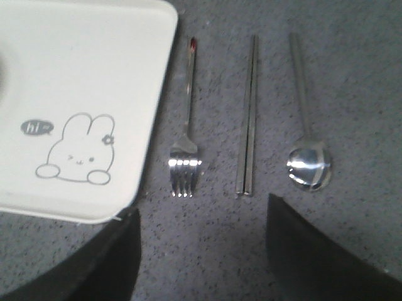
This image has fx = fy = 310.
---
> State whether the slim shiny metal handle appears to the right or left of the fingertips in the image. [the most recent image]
right
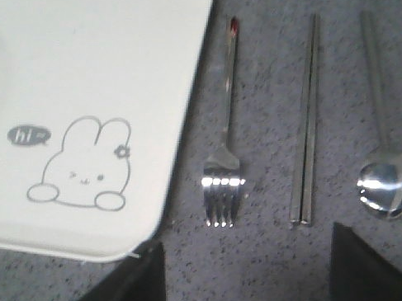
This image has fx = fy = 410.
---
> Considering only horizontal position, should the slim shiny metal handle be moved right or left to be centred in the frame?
left
